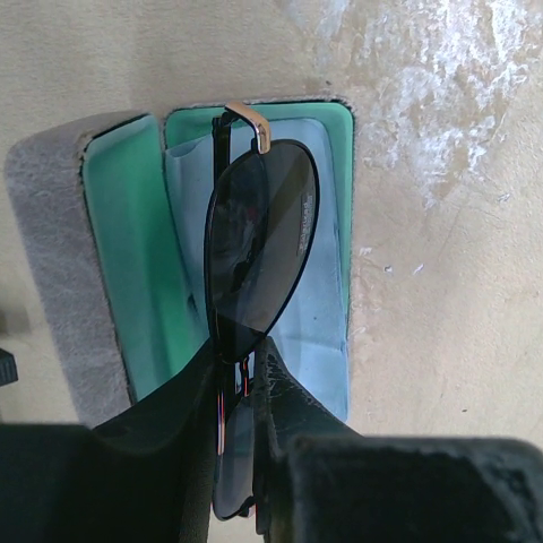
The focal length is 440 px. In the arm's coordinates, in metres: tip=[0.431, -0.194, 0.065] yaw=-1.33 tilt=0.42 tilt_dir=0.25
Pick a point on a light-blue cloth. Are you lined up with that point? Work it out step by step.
Light-blue cloth: at (321, 283)
Going straight down, the gripper lands at: (241, 349)
Offset right in the image ~ 0.031 m
Offset up in the image ~ 0.008 m
Image right, in the arm's axes = (cos(yaw), sin(yaw)) = (cos(-1.33), sin(-1.33)) = (0.238, -0.971)
Image up, in the arm's axes = (-sin(yaw), cos(yaw)) = (0.971, 0.238)
Move = offset right * image right + offset up * image up = 0.031 * (0.238, -0.971) + 0.008 * (0.971, 0.238) = (0.015, -0.028) m
New position = tip + move = (0.431, -0.194) + (0.015, -0.028) = (0.446, -0.222) m
Length of the move = sqrt(0.015**2 + (-0.028)**2) = 0.032 m
Lined up (within 0.02 m)? 0.032 >= 0.02, so no
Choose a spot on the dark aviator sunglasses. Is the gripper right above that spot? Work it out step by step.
Dark aviator sunglasses: at (260, 233)
Going straight down, the gripper lands at: (241, 349)
Offset right in the image ~ 0.006 m
Offset up in the image ~ 0.043 m
Image right, in the arm's axes = (cos(yaw), sin(yaw)) = (cos(-1.33), sin(-1.33)) = (0.238, -0.971)
Image up, in the arm's axes = (-sin(yaw), cos(yaw)) = (0.971, 0.238)
Move = offset right * image right + offset up * image up = 0.006 * (0.238, -0.971) + 0.043 * (0.971, 0.238) = (0.043, 0.004) m
New position = tip + move = (0.431, -0.194) + (0.043, 0.004) = (0.474, -0.190) m
Length of the move = sqrt(0.043**2 + 0.004**2) = 0.043 m
Lined up (within 0.02 m)? 0.043 >= 0.02, so no
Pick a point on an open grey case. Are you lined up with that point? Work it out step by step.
Open grey case: at (50, 244)
Going straight down, the gripper lands at: (241, 349)
Offset right in the image ~ -0.038 m
Offset up in the image ~ 0.052 m
Image right, in the arm's axes = (cos(yaw), sin(yaw)) = (cos(-1.33), sin(-1.33)) = (0.238, -0.971)
Image up, in the arm's axes = (-sin(yaw), cos(yaw)) = (0.971, 0.238)
Move = offset right * image right + offset up * image up = -0.038 * (0.238, -0.971) + 0.052 * (0.971, 0.238) = (0.041, 0.049) m
New position = tip + move = (0.431, -0.194) + (0.041, 0.049) = (0.472, -0.145) m
Length of the move = sqrt(0.041**2 + 0.049**2) = 0.064 m
Lined up (within 0.02 m)? 0.064 >= 0.02, so no
